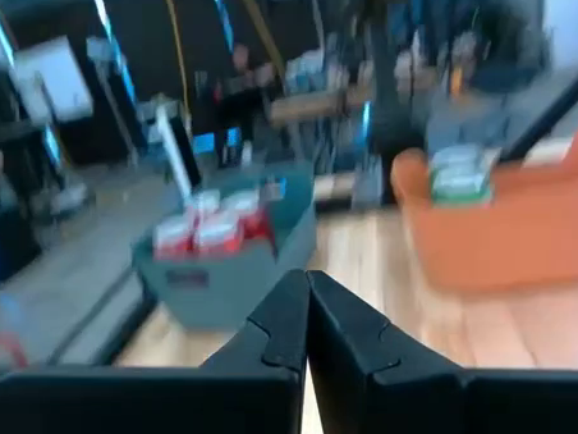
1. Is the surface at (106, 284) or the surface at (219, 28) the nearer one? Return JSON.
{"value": "surface at (106, 284)"}
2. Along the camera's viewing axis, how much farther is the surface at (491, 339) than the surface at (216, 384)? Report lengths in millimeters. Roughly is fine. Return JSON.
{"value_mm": 374}
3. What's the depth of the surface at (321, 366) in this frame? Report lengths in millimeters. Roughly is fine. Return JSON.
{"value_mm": 86}
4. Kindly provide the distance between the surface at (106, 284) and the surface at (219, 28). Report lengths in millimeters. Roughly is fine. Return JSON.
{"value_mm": 2315}
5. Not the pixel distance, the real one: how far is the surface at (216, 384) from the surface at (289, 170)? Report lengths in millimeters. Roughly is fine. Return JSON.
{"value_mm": 642}
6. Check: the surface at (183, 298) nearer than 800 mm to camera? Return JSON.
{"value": true}
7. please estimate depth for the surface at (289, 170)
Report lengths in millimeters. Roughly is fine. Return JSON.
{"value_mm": 671}
